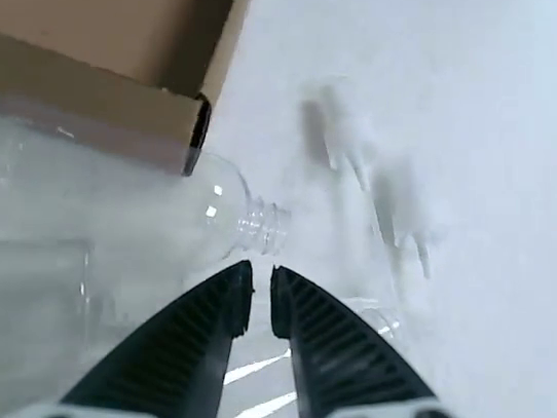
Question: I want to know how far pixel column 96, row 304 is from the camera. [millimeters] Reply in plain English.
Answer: The camera is separated from pixel column 96, row 304 by 172 millimeters.

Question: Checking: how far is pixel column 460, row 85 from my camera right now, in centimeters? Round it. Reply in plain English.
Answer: Pixel column 460, row 85 lies at roughly 30 centimeters from the camera.

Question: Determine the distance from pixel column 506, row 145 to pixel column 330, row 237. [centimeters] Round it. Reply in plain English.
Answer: Pixel column 506, row 145 and pixel column 330, row 237 are 15 centimeters apart.

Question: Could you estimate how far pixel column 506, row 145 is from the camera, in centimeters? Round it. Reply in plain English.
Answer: The z-distance from the camera to pixel column 506, row 145 is 29 centimeters.

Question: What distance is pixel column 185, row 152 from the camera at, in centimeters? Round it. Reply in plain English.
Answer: Seen from the camera, pixel column 185, row 152 lies at a depth of 18 centimeters.

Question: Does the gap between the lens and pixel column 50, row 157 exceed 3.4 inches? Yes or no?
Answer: yes

